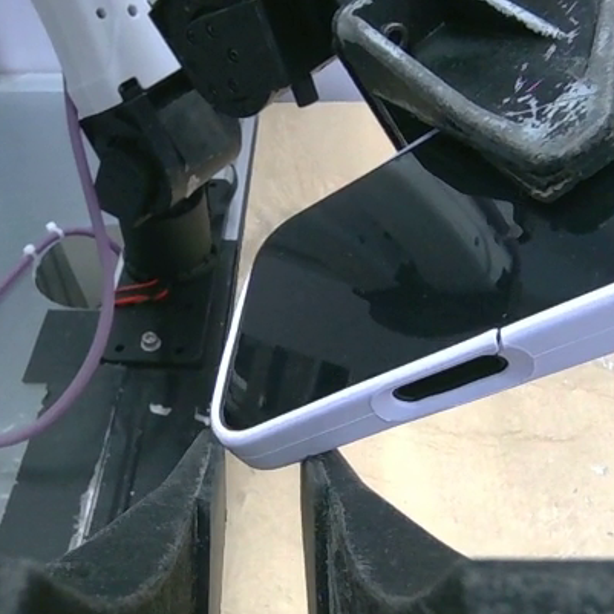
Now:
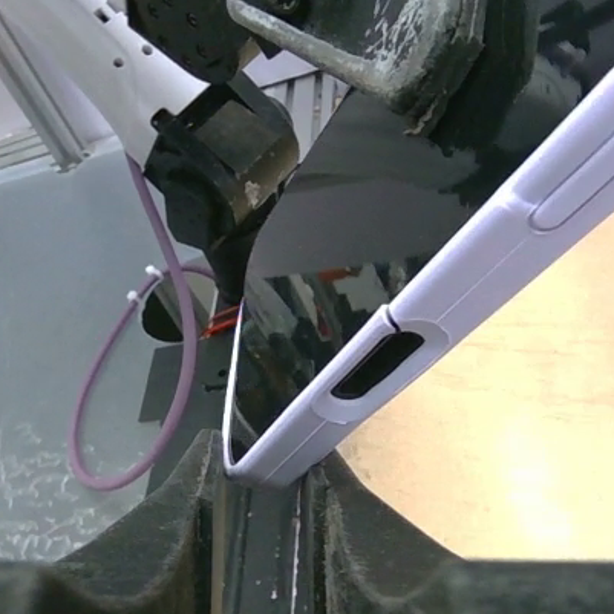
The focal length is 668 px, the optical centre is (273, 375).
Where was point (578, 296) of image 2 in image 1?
hidden
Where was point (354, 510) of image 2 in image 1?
on the gripper
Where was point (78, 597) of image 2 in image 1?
on the gripper
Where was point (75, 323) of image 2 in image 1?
out of view
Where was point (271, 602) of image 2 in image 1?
hidden
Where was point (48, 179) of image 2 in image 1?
out of view
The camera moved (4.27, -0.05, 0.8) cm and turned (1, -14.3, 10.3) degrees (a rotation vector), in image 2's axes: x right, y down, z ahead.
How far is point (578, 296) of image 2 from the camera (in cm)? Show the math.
In image 1: hidden, so can't triangulate
Depth ~ 39.8 cm
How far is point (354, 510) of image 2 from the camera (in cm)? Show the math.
In image 1: it moves with the camera, so can't triangulate
Depth ~ 9.6 cm
